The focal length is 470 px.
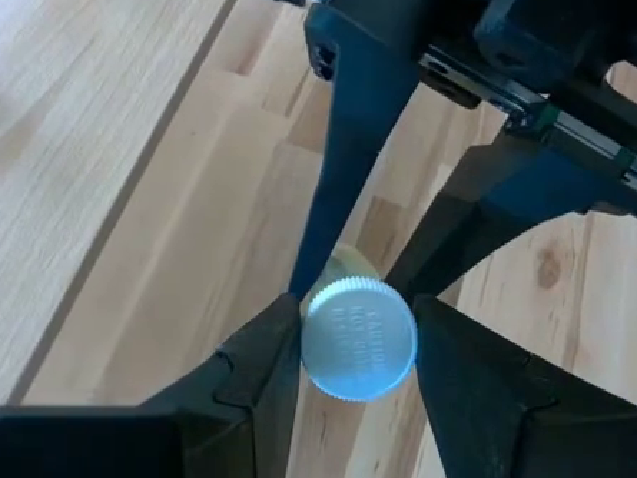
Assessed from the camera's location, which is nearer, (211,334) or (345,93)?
(345,93)

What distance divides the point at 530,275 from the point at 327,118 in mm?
210

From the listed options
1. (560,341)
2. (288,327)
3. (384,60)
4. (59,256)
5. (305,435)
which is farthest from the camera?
(560,341)

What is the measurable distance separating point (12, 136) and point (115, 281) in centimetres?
15.2

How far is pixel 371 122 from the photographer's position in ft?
0.399

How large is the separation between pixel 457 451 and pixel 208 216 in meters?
0.303

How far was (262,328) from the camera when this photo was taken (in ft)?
0.278

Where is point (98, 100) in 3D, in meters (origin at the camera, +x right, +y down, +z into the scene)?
(-0.103, -0.065, 0.217)

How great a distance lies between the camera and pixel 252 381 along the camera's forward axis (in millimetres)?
65

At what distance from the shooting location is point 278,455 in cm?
7.6

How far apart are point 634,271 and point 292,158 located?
0.972 ft

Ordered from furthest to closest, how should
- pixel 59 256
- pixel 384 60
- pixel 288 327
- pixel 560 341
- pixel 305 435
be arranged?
1. pixel 560 341
2. pixel 305 435
3. pixel 59 256
4. pixel 384 60
5. pixel 288 327

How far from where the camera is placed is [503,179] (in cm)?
12.8

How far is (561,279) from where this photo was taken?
0.368 m

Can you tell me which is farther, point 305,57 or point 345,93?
point 305,57

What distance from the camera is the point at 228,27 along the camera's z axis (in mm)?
409

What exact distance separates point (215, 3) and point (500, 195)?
0.186 m

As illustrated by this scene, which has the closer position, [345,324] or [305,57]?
[345,324]

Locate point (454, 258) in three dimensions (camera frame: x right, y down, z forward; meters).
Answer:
(0.042, 0.006, 0.142)

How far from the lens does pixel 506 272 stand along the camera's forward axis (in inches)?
14.40

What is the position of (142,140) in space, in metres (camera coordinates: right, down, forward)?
(-0.081, -0.045, 0.213)

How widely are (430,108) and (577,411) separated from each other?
37.8cm

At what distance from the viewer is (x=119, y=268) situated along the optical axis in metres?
0.341
